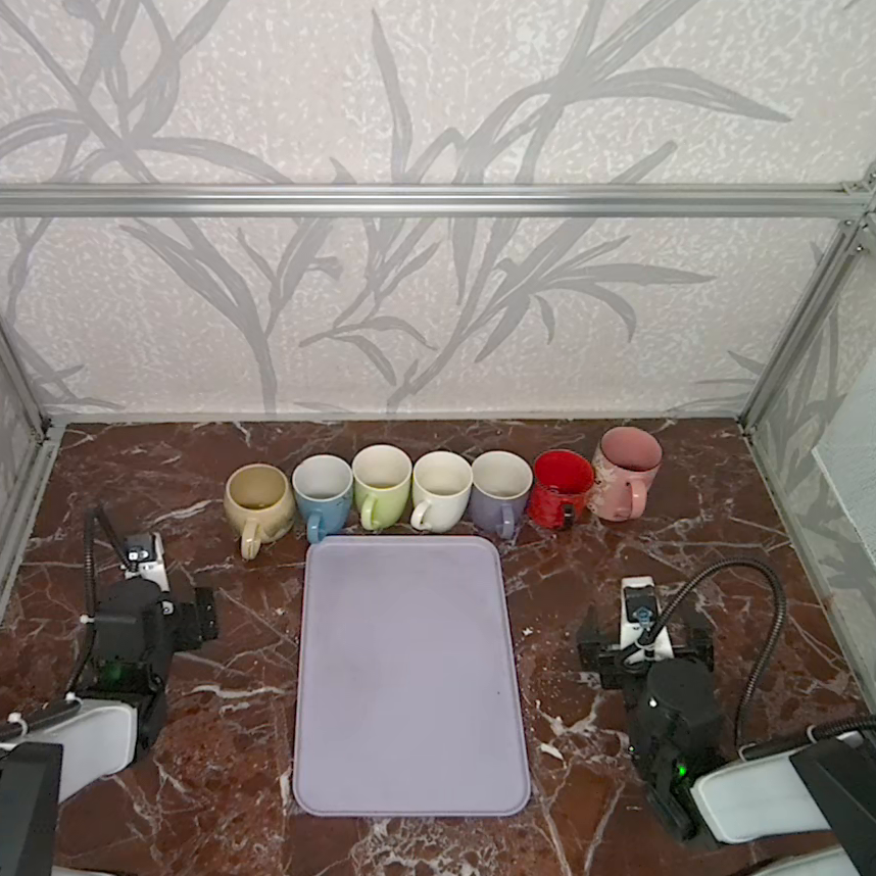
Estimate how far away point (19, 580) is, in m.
1.046
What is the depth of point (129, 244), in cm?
103.7
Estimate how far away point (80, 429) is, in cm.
123.7
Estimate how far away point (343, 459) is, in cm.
104.6
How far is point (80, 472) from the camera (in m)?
1.175
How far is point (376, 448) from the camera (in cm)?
106.6
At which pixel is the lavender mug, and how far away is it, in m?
(501, 479), 1.079 m
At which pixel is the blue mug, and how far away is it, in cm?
(322, 483), 106.4 cm
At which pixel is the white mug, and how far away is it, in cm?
(441, 480), 107.6 cm
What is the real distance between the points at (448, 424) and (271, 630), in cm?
46.9
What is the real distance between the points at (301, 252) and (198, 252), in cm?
14.3
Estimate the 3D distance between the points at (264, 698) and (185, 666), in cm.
11.5
